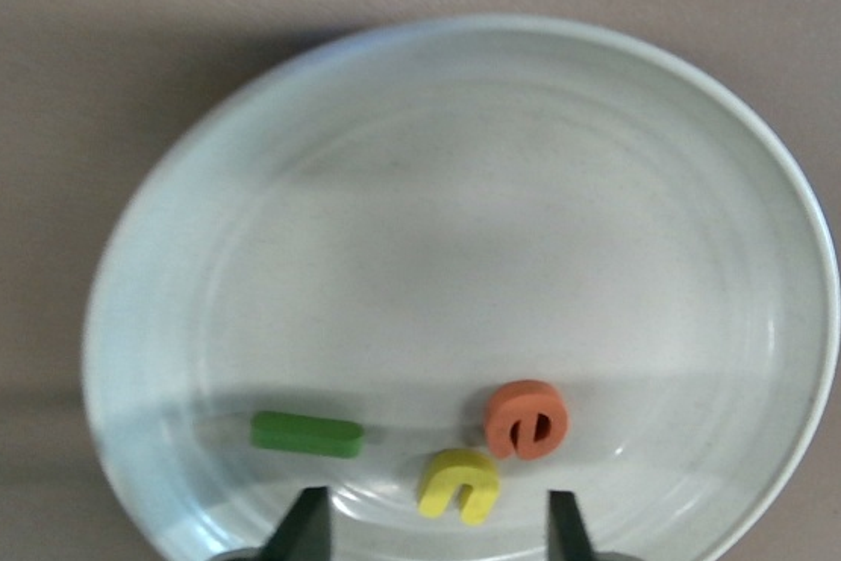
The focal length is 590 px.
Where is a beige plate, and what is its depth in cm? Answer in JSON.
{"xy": [447, 213], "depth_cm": 15.5}
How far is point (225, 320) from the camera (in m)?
0.16
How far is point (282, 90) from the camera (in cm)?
12.1
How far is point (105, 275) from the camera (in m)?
0.13
